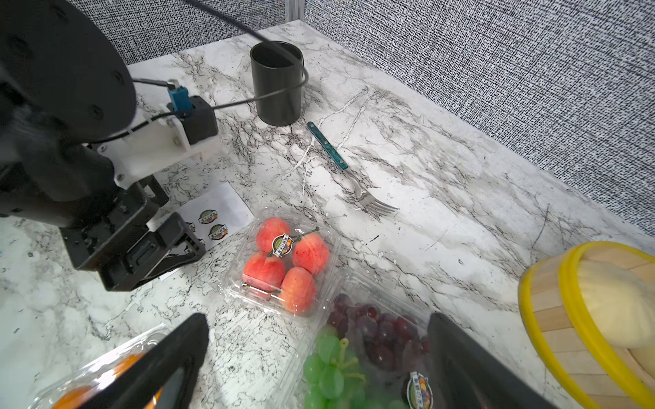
For the jaws to reach the matt black cup at (276, 73), they need to travel 6.7 centimetres to the left, 9.2 centimetres up and 31.7 centimetres forward.
The approach-axis offset between the TCP and the green-handled fork at (378, 208) is 23.4 centimetres.
Seen from the wrist camera, the green-handled fork at (378, 208) is offset from the fingertips by 8.5 centimetres to the right.
The red-fruit box at (280, 274) lies ahead of the gripper tips, along the gripper axis, by 11.3 centimetres.
In the left-right direction, the red-fruit box at (280, 274) is displaced from the claw by 4.1 centimetres to the left.
